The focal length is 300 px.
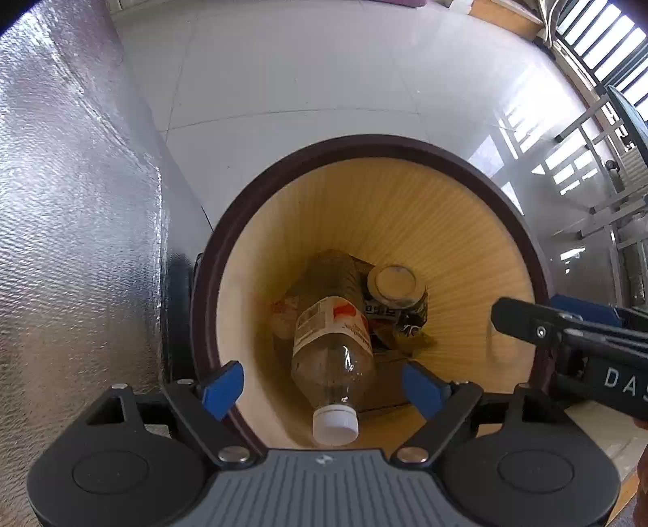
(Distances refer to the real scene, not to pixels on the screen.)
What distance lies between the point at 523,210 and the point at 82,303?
3.507 feet

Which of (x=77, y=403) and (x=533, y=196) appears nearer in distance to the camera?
(x=77, y=403)

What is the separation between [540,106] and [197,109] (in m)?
1.493

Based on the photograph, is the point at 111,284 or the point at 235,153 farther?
the point at 235,153

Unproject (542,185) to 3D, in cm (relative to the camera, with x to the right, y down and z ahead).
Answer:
(80.2, -38.0, 84.2)

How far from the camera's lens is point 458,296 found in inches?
11.31

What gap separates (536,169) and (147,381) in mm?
1256

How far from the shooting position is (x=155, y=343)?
280 mm

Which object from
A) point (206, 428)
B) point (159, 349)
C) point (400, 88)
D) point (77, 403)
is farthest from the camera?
point (400, 88)

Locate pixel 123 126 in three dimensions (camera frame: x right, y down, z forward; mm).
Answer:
(-201, -165, 223)

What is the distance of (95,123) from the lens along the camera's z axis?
17.5cm

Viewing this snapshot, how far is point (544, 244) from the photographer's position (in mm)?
784

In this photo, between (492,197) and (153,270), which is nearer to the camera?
(492,197)

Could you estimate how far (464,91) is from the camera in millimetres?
885

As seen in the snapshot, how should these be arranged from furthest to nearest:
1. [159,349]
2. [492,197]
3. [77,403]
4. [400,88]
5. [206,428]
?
[400,88], [159,349], [492,197], [77,403], [206,428]

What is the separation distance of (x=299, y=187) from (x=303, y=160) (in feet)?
0.082

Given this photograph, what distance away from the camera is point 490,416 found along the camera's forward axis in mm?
80

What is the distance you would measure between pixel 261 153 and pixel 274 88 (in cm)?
26.8

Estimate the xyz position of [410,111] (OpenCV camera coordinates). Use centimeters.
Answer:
(27.7, -56.6, 81.4)

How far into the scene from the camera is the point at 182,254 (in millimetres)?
391

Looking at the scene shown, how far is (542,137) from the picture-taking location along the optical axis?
91.3 cm

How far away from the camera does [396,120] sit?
797mm

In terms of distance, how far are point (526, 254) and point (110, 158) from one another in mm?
365
